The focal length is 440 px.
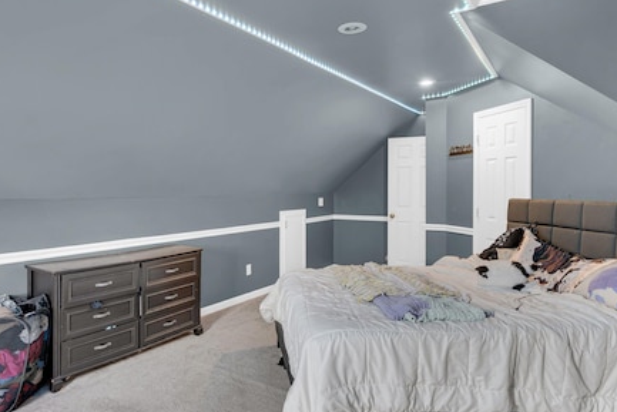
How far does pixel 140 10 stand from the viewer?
2.17 metres

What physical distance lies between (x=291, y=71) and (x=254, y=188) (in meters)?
1.81

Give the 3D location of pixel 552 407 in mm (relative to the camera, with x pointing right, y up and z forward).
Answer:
(1166, -970, 2246)

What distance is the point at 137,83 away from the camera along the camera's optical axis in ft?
8.63

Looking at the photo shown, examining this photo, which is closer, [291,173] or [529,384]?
[529,384]

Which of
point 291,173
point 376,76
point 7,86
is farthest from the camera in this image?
point 291,173

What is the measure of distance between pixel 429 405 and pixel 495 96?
3.59 meters

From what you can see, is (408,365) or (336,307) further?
(336,307)

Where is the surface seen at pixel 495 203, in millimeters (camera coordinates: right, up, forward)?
(1893, 33, 4687)

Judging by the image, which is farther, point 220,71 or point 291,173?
point 291,173

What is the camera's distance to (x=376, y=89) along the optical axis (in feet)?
15.3

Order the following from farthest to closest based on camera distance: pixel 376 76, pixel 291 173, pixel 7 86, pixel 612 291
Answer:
pixel 291 173, pixel 376 76, pixel 612 291, pixel 7 86

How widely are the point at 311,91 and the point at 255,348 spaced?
89.8 inches

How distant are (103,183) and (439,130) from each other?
397cm

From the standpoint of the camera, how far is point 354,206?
6.74 meters

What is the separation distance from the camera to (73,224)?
3.25 meters

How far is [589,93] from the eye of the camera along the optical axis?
312 cm

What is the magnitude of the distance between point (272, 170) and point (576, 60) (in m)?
2.91

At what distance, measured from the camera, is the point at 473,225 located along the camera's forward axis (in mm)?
5022

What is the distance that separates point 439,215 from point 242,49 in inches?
141

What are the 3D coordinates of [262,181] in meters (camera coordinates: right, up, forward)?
(-0.54, 0.28, 4.96)

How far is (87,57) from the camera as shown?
2.26m

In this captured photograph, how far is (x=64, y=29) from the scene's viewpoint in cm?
204
